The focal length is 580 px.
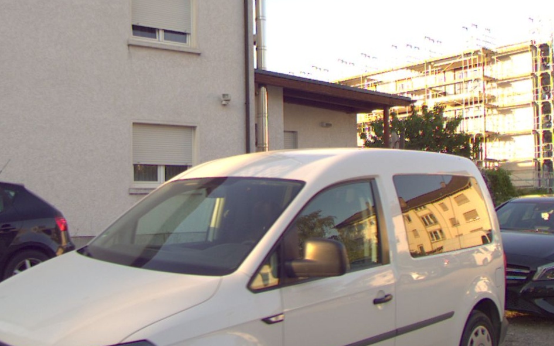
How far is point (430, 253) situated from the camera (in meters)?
4.10

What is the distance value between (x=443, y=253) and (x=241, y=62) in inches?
329

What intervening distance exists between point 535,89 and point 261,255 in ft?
155

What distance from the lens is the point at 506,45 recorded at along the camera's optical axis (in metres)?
48.4

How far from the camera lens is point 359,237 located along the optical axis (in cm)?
400

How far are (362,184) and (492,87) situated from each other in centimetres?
4892

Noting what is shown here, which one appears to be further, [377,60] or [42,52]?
[377,60]

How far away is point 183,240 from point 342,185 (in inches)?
39.6

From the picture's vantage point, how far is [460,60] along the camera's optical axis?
164 ft

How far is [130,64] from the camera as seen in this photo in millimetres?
10324

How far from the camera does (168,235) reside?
3.56 m

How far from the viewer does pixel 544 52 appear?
48.3m

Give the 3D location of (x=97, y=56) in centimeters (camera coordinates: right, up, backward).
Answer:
(-316, 199, -993)

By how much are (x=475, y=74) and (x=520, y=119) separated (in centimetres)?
477

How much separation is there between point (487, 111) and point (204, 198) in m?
49.3

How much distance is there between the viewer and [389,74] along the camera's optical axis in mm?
56882

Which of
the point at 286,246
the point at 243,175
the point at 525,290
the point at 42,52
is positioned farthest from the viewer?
the point at 42,52

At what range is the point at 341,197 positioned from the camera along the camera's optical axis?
400 cm

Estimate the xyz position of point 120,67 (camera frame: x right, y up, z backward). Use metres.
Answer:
(-2.81, 1.85, -10.22)

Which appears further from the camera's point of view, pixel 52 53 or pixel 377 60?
pixel 377 60

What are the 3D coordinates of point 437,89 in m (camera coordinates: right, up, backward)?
(13.21, 6.73, -52.85)

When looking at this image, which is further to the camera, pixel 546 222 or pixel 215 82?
pixel 215 82

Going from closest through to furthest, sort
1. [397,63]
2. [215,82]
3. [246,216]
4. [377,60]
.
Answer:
[246,216] → [215,82] → [397,63] → [377,60]
